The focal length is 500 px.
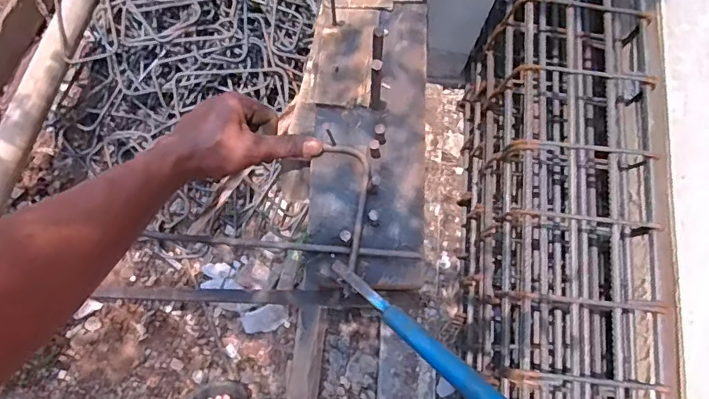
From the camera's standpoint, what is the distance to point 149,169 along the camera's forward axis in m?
0.41

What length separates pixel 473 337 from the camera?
1028 mm

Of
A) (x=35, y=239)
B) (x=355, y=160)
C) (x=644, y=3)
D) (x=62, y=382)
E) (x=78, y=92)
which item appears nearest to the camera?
(x=35, y=239)

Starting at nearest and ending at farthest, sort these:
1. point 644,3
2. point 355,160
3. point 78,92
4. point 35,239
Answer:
1. point 35,239
2. point 355,160
3. point 644,3
4. point 78,92

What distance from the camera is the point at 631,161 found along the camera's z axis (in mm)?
978

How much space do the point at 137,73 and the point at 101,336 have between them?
2.047 feet

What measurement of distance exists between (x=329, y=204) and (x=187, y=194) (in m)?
0.82

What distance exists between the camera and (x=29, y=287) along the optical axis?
287 mm

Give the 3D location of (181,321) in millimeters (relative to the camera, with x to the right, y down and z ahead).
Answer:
(-417, 296, 1203)

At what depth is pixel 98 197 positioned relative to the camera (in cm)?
36.3

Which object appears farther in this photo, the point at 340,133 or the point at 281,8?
the point at 281,8

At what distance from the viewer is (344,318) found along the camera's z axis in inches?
49.38

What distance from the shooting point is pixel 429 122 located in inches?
55.35

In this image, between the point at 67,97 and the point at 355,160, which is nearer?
the point at 355,160

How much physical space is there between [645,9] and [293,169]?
86.6 centimetres

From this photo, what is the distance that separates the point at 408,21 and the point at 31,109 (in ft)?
2.87

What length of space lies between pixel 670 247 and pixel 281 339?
2.800ft

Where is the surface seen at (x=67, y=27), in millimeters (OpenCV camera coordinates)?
(-660, -395, 1144)

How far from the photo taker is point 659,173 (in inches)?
35.64

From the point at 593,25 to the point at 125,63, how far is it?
107.2 centimetres

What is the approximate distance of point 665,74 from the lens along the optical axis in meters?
0.95

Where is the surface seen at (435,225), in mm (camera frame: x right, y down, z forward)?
(207, 67, 1274)

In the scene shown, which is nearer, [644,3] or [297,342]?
[644,3]
